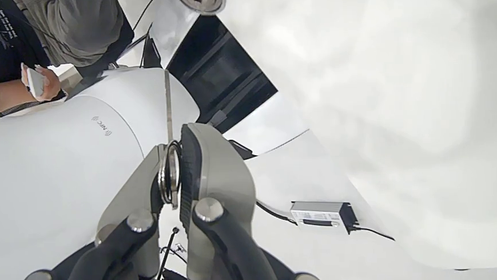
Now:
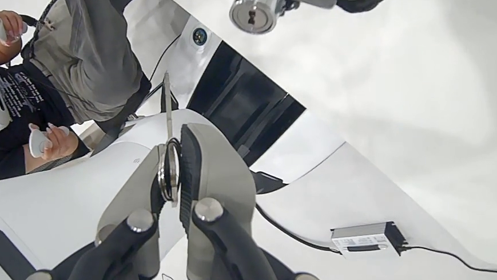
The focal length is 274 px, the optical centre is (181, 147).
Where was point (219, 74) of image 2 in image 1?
[206, 34]
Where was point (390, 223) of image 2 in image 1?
[346, 203]
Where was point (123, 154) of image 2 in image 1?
[84, 109]
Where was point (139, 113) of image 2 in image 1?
[120, 62]
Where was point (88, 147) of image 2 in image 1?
[65, 91]
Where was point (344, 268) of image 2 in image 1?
[297, 237]
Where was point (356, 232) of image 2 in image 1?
[313, 207]
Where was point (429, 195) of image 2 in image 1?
[377, 192]
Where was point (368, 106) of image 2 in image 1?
[337, 97]
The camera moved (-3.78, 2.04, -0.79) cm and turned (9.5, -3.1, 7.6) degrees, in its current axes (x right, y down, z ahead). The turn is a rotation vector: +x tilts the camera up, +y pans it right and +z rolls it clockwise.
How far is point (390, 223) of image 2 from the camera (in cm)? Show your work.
In image 1: (346, 203)
Lens distortion: too large to triangulate
Depth by eye ≈ 111.8 cm
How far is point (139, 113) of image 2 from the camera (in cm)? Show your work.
In image 1: (120, 62)
Lens distortion: small
Without the rotation = (120, 62) rotated by (-9.5, 3.1, -7.6) degrees = (130, 118)
Shift in x = 130 - 139 = -9 px, too small to triangulate
Depth by eye ≈ 136.3 cm
